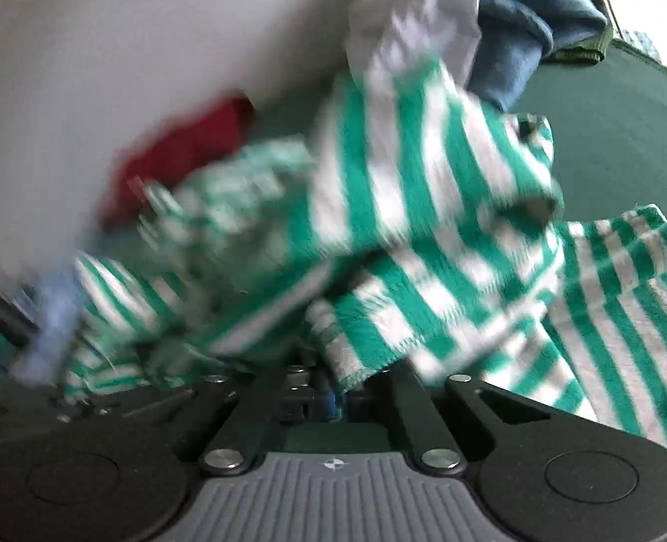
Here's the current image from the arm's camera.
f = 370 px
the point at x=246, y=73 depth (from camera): 571mm
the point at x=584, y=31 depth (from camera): 268mm
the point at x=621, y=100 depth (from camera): 235mm
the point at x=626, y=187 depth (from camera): 190mm
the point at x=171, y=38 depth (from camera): 502mm
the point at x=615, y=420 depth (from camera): 121mm
